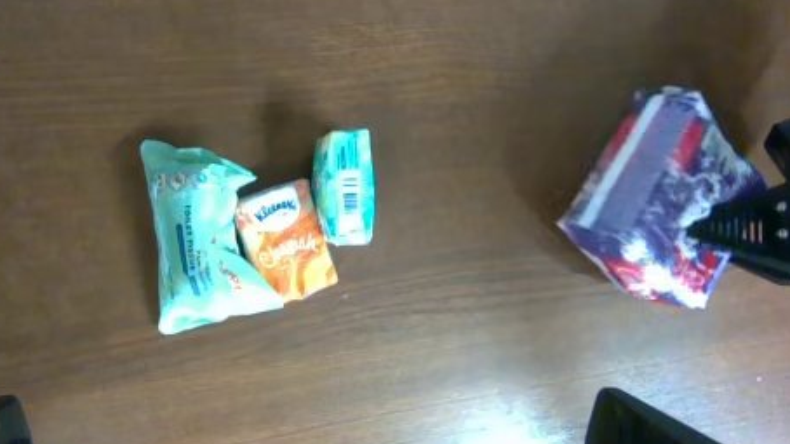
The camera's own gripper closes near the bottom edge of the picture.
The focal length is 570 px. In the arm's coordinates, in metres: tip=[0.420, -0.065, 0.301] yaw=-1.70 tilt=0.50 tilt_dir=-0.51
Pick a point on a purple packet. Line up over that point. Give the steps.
Purple packet: at (651, 197)
Spot straight below the gripper: (227, 278)
Error right in the image ~ 0.294 m
Error up in the image ~ 0.055 m
Image right, in the arm's axes = (cos(yaw), sin(yaw)) = (cos(-1.70), sin(-1.70)) = (-0.129, -0.992)
Image up, in the arm's axes = (-sin(yaw), cos(yaw)) = (0.992, -0.129)
Move = error right * image right + error up * image up = 0.294 * (-0.129, -0.992) + 0.055 * (0.992, -0.129) = (0.017, -0.299) m
Target = tip + move = (0.420, -0.065) + (0.017, -0.299) = (0.437, -0.364) m
Length of the move = sqrt(0.017**2 + (-0.299)**2) = 0.299 m
Already lined up (within 0.02 m)? 0.299 >= 0.02, so no
